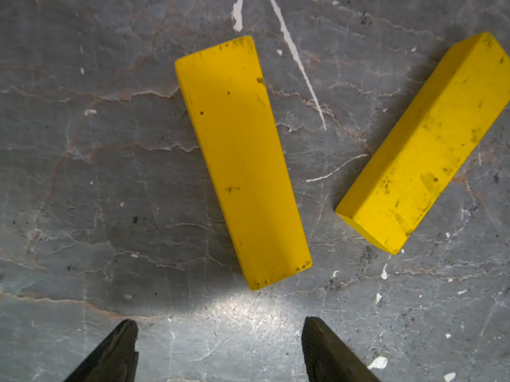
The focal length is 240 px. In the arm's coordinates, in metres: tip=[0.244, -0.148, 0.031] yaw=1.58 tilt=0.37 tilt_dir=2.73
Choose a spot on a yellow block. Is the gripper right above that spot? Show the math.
Yellow block: pixel (474, 81)
Going straight down, the gripper lands at: (214, 307)
Error right in the image ~ 0.109 m
Error up in the image ~ 0.096 m
Image right, in the arm's axes = (cos(yaw), sin(yaw)) = (cos(1.58), sin(1.58)) = (-0.009, 1.000)
Image up, in the arm's axes = (-sin(yaw), cos(yaw)) = (-1.000, -0.009)
Move = error right * image right + error up * image up = 0.109 * (-0.009, 1.000) + 0.096 * (-1.000, -0.009) = (-0.097, 0.108) m
Target = tip + move = (0.244, -0.148) + (-0.097, 0.108) = (0.147, -0.040) m
Distance to move = sqrt((-0.097)**2 + 0.108**2) = 0.145 m
Lined up (within 0.02 m)? 0.145 >= 0.02, so no
